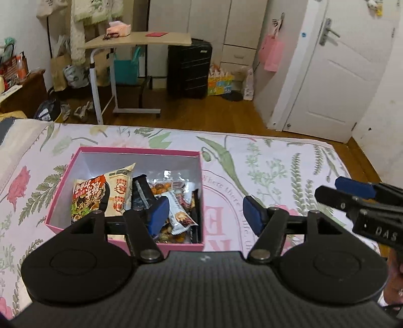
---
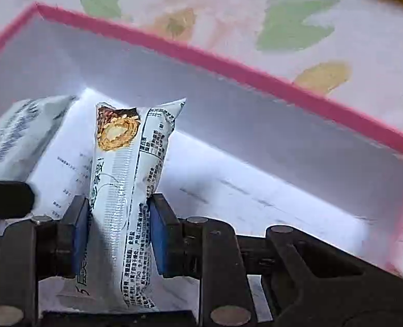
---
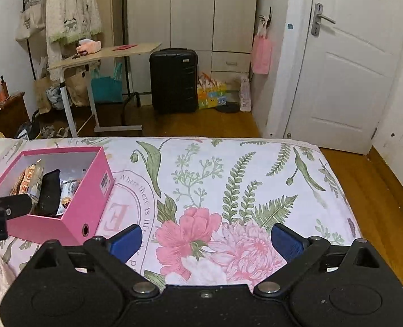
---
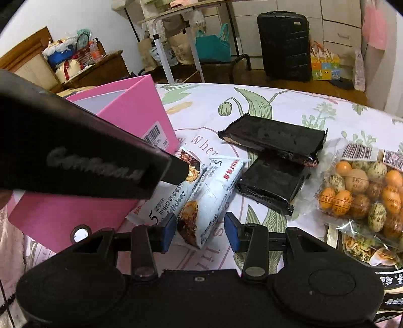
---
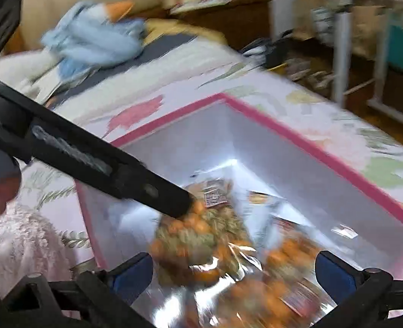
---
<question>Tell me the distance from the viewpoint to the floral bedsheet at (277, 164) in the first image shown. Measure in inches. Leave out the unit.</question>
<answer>21.7</answer>
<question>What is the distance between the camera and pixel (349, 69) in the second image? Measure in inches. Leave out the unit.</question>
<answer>12.1</answer>
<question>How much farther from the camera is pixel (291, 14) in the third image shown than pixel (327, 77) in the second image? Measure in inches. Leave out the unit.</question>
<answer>23.9</answer>
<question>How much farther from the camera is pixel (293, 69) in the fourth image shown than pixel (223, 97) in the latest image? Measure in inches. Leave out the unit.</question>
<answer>28.8</answer>
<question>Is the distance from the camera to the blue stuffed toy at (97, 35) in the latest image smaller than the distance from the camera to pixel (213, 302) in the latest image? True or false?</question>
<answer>false</answer>
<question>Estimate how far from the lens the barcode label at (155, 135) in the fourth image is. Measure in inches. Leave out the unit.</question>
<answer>8.4</answer>
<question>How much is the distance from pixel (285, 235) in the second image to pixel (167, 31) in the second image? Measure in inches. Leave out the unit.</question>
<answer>12.2</answer>
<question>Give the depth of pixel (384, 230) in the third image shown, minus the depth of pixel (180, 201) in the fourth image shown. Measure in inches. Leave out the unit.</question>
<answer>27.3</answer>
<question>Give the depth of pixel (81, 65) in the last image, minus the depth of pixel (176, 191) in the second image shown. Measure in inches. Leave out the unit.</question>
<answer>21.8</answer>
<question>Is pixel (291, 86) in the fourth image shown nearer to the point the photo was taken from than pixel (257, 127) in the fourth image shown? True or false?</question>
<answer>false</answer>
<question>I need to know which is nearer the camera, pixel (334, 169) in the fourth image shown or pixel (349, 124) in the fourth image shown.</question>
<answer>pixel (334, 169) in the fourth image shown</answer>
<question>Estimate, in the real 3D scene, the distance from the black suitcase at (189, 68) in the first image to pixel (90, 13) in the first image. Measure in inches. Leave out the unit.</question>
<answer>36.6</answer>
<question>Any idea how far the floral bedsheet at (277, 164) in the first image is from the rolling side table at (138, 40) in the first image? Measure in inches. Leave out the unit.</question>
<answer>32.7</answer>
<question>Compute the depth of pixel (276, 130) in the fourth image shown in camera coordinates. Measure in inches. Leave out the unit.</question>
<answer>7.7</answer>
